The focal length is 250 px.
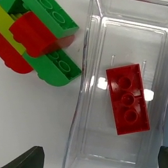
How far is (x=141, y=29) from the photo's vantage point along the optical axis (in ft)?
0.846

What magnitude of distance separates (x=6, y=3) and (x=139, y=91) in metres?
0.140

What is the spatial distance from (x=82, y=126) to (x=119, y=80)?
0.066m

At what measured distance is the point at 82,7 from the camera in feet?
0.869

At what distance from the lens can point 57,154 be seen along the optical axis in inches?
10.71

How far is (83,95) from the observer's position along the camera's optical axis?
0.266 meters

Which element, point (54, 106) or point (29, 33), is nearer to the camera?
point (29, 33)

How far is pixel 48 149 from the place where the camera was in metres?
0.273

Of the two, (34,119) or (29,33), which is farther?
(34,119)

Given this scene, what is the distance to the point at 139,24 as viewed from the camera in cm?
25.8

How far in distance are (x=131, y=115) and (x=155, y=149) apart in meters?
0.040

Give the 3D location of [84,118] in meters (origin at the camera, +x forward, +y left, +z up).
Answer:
(0.267, -0.001, -0.037)

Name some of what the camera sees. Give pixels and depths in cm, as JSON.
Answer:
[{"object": "brick", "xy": [127, 98], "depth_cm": 24.0}]

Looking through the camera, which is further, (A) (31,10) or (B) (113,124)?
(B) (113,124)

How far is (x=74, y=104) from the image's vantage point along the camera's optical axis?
26.8cm

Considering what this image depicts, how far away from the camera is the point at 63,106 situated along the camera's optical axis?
0.885 ft

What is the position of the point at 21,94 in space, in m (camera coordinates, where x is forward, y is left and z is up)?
(0.275, 0.066, -0.012)

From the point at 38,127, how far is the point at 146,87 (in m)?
0.123
